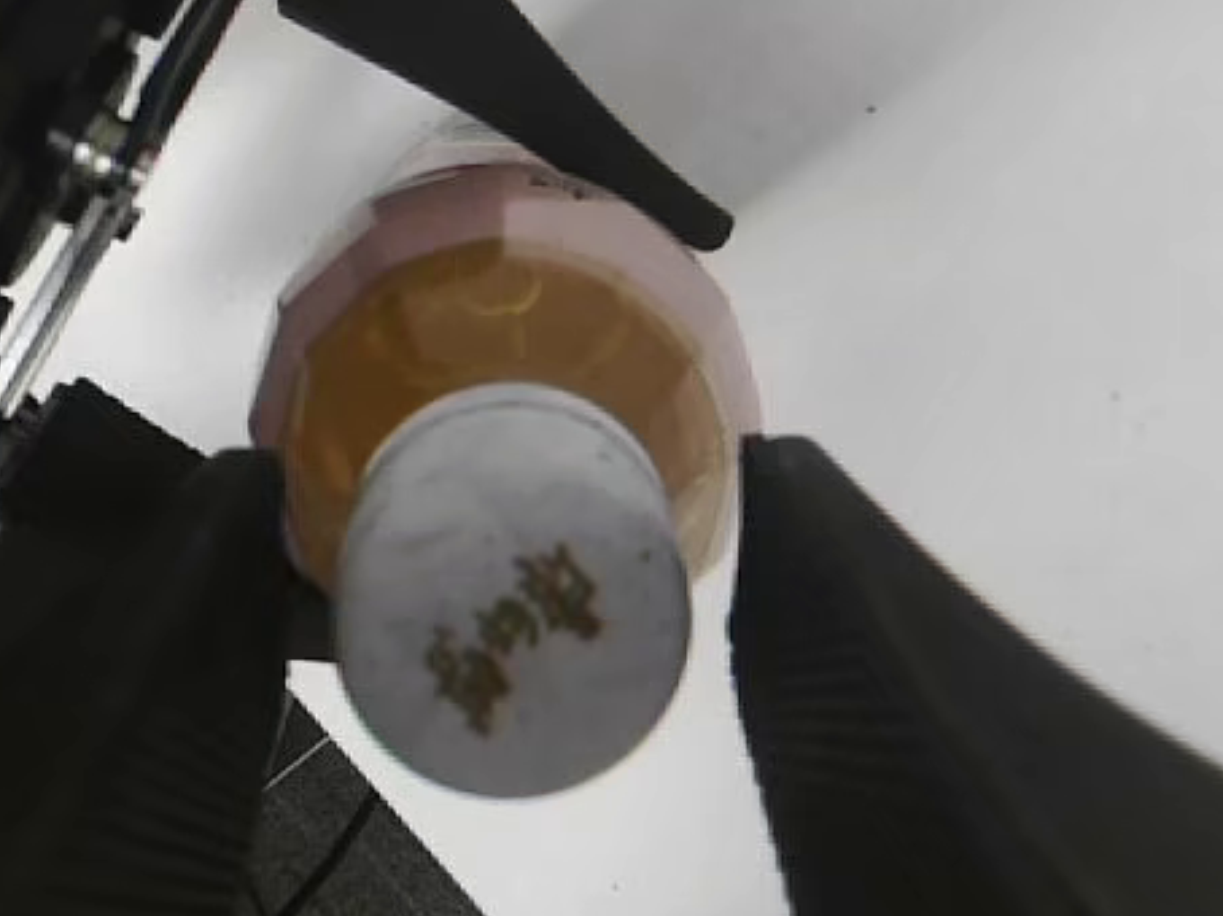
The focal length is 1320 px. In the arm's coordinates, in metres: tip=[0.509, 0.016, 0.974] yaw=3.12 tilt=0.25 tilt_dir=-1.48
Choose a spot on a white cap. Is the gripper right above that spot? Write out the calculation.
White cap: at (513, 599)
Spot straight below the gripper: (513, 544)
Error right in the picture ≈ 0.000 m
Error up in the picture ≈ 0.005 m, after correcting for the viewing angle (in raw pixels, the point is below the landing spot)
Picture right, in the arm's axes = (cos(yaw), sin(yaw)) = (cos(3.12), sin(3.12)) = (-1.000, 0.022)
Picture up, in the arm's axes = (-sin(yaw), cos(yaw)) = (-0.022, -1.000)
Move = error right × picture right + error up × picture up = 0.000 × (-1.000, 0.022) + 0.005 × (-0.022, -1.000) = (0.000, -0.005) m
Target = tip + move = (0.509, 0.016) + (0.000, -0.005) = (0.509, 0.011) m
Length of the move = √(0.000² + (-0.005)²) = 0.005 m
Lined up (within 0.02 m)? 0.005 < 0.02, so yes
